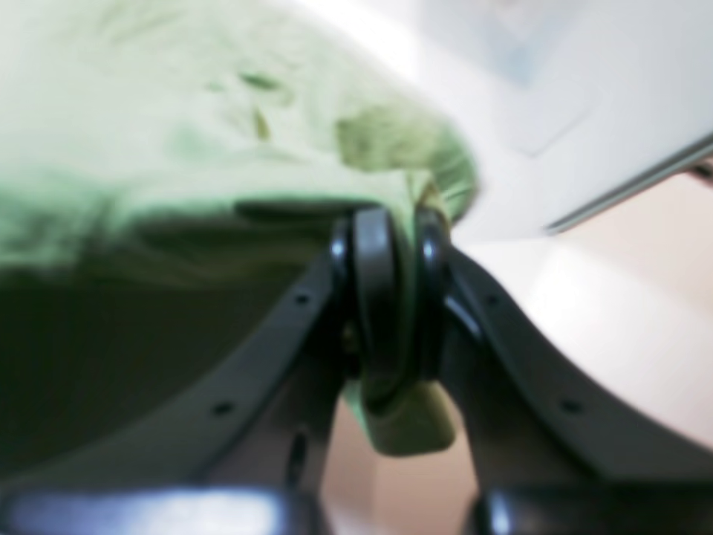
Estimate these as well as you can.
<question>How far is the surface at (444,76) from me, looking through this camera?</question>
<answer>18.1 in.</answer>
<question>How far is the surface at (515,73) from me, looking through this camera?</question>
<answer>20.2 in.</answer>
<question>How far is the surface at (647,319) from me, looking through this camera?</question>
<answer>17.5 in.</answer>
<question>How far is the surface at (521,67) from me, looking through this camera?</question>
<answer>20.7 in.</answer>
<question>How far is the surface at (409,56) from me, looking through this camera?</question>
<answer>17.8 in.</answer>
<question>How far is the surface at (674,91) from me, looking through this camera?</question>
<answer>12.5 in.</answer>
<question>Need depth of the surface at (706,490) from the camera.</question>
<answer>1.4 in.</answer>
